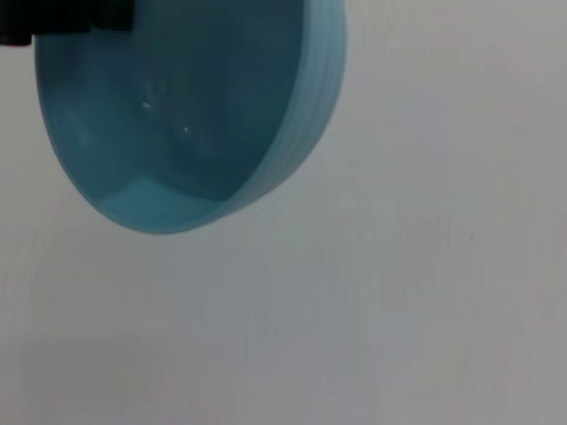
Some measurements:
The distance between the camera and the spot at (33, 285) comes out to 45.5 centimeters.
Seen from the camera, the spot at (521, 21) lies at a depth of 45.9 centimeters.
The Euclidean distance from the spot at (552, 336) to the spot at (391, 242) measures 14.7 centimeters.
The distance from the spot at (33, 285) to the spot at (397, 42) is 37.0 centimeters.
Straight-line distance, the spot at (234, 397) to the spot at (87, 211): 19.9 centimeters.
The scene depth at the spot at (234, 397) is 44.2 centimeters.
